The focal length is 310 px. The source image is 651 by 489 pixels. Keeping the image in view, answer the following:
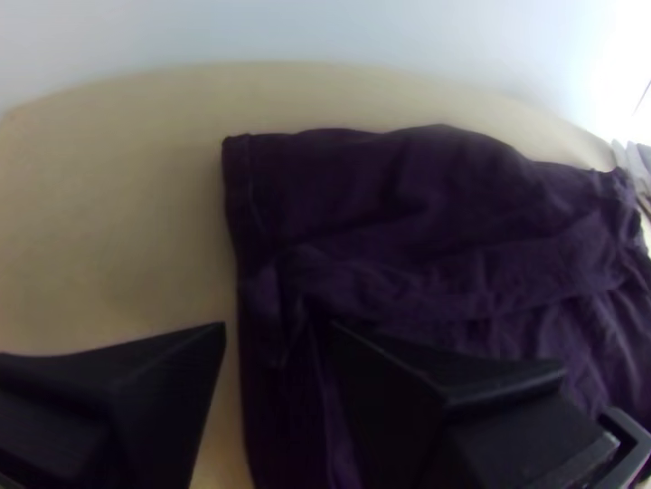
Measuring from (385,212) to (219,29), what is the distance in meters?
0.350

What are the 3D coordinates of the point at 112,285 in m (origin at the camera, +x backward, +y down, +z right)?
(-0.133, 0.021, -0.109)

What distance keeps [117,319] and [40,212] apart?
0.356 ft

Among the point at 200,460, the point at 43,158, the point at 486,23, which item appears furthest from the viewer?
the point at 486,23

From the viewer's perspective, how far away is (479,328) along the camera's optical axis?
14.7cm

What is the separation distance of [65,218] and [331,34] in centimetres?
38.9

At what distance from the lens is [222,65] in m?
0.263

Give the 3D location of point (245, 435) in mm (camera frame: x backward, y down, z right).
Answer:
(-112, 81, -31)

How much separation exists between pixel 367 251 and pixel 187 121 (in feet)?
0.563

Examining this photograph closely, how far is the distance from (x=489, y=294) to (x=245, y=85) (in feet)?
0.816

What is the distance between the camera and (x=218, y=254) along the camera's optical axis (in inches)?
6.10

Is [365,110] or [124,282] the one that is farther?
[365,110]

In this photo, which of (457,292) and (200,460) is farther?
(457,292)

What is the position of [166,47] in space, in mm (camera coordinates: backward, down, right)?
(-310, -263, -195)

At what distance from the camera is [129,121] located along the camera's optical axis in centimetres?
20.0

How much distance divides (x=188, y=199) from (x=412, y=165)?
126 millimetres

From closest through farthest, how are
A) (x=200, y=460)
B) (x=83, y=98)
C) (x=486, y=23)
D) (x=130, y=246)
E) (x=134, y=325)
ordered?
(x=200, y=460), (x=134, y=325), (x=130, y=246), (x=83, y=98), (x=486, y=23)

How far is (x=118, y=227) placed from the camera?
150 millimetres

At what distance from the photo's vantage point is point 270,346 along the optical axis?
0.120 meters

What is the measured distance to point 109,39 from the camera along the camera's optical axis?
267 mm

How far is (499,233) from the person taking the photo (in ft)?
0.522

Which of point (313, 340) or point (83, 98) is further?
point (83, 98)

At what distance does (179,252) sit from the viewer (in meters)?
0.151
